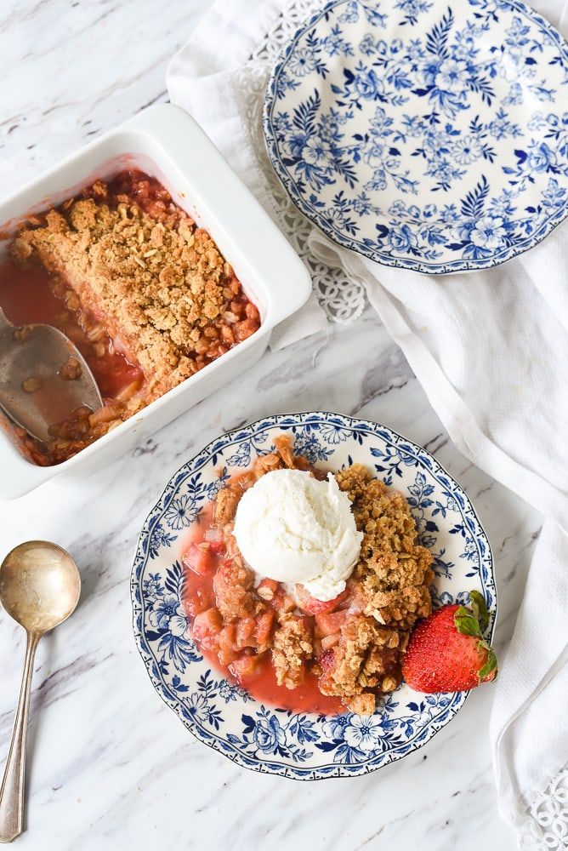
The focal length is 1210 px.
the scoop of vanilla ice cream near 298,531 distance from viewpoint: 21.6 in
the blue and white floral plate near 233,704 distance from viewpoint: 22.1 in
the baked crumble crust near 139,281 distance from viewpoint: 21.3 in
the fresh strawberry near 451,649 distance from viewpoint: 21.4 in
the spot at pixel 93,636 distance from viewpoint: 23.1 in
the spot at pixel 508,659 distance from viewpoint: 22.8 in
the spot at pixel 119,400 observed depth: 21.6 in
